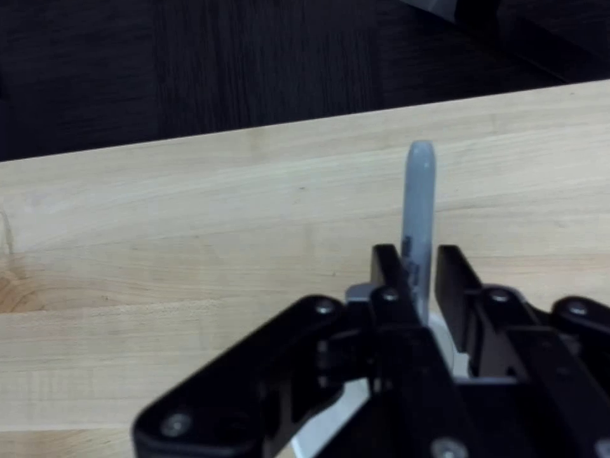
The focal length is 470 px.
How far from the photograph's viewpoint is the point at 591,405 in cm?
7.6

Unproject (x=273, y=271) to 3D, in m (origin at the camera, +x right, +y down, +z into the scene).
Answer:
(-0.020, 0.028, 0.307)

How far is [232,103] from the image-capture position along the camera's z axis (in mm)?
1250

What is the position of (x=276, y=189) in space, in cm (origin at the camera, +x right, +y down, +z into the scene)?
(-1.9, -2.6, 30.7)

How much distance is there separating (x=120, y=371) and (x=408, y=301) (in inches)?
10.60

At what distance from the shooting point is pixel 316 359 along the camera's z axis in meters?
0.12

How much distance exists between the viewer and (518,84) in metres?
1.08

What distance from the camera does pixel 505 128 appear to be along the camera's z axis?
0.901ft

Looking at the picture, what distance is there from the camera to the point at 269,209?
308 millimetres

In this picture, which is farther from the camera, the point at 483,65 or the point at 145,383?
the point at 483,65

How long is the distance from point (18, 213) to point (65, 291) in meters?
0.07

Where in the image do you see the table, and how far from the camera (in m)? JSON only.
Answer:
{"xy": [115, 357], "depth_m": 0.332}

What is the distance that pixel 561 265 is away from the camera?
267 millimetres

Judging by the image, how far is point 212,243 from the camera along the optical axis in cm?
31.6

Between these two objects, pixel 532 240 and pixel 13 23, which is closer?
pixel 532 240

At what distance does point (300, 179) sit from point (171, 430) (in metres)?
0.23

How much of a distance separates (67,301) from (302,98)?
0.96 metres

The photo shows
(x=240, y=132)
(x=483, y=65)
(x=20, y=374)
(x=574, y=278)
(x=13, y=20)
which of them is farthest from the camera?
(x=13, y=20)
